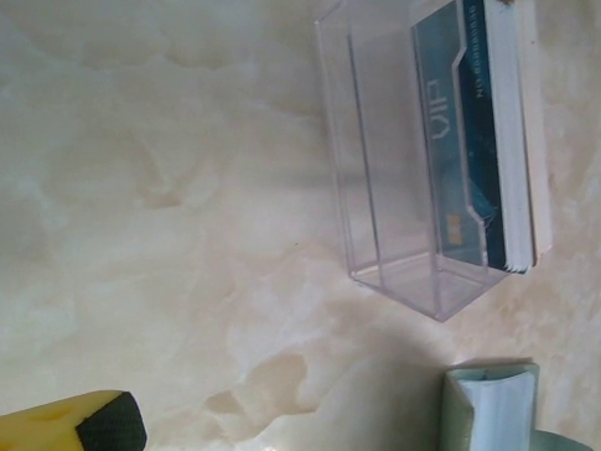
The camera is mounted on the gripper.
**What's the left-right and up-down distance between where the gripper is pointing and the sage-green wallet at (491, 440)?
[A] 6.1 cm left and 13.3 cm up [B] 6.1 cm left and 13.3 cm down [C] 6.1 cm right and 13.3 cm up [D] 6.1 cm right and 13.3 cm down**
D

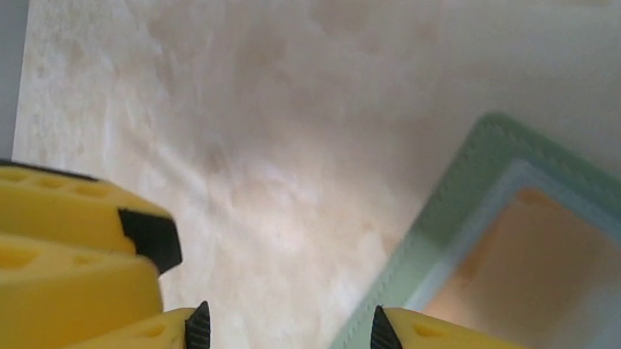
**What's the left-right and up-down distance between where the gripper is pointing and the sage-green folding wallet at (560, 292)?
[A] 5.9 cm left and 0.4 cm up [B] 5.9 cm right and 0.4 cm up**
B

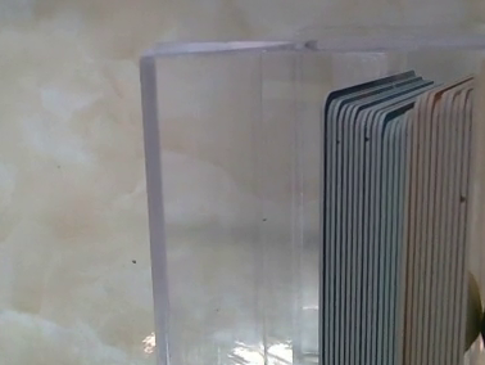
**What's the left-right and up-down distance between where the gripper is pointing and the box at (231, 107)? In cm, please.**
0.1 cm left and 0.7 cm up

